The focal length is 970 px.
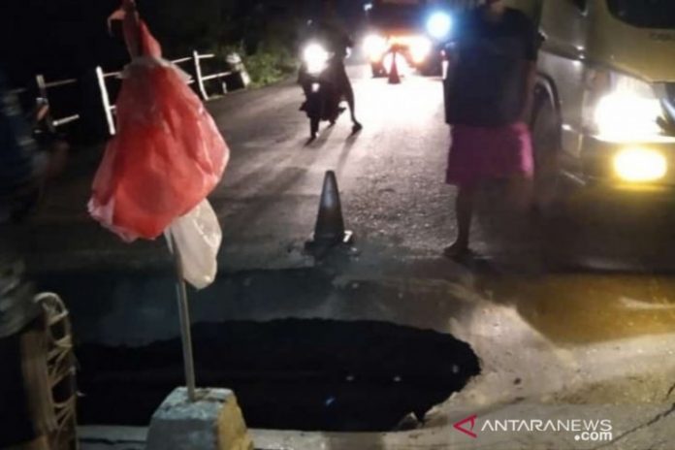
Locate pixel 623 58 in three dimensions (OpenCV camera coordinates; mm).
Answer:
(1856, -1081, 6312)

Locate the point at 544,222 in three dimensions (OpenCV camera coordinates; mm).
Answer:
(1669, -20, 7832)

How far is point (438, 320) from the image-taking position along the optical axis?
592 cm

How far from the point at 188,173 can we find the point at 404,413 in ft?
6.81

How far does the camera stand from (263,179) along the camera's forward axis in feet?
32.9

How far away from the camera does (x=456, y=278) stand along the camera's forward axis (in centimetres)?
646

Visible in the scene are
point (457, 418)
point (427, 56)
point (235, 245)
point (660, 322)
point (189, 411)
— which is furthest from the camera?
point (427, 56)

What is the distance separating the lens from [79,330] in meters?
6.33

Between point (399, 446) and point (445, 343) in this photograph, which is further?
point (445, 343)

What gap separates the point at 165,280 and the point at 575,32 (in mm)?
3395

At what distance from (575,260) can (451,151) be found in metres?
1.17

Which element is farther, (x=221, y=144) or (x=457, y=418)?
(x=457, y=418)

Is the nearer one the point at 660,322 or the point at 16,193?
the point at 16,193

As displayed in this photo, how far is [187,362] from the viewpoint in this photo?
3812mm

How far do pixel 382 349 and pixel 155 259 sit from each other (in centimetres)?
224

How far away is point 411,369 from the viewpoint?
5520mm

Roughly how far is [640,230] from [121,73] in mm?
4950

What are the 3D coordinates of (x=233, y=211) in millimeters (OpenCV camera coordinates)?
(-927, -116, 8641)

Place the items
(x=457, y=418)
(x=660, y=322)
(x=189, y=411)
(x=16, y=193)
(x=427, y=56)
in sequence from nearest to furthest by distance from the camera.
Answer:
(x=16, y=193)
(x=189, y=411)
(x=457, y=418)
(x=660, y=322)
(x=427, y=56)

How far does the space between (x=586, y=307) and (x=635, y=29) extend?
1.90 meters

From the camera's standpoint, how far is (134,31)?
3.70m

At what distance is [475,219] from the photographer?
8008 millimetres

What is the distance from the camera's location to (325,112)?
41.5 feet
